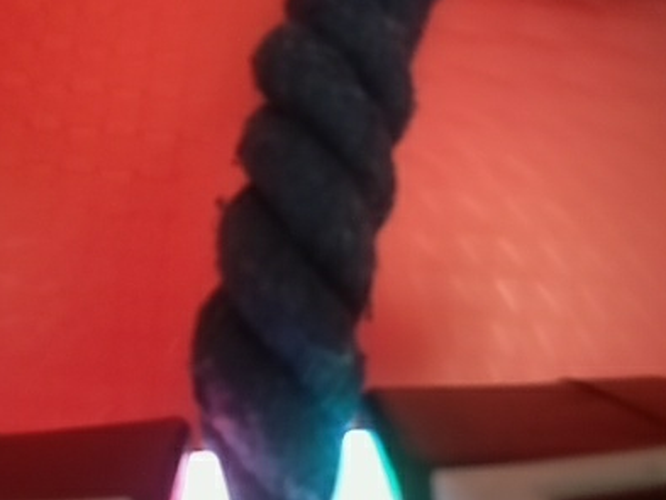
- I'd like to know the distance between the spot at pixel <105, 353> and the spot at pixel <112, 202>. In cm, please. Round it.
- 3 cm
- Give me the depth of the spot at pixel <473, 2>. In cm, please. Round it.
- 11 cm
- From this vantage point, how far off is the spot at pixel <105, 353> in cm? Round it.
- 11 cm
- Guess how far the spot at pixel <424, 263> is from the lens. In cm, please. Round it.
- 11 cm
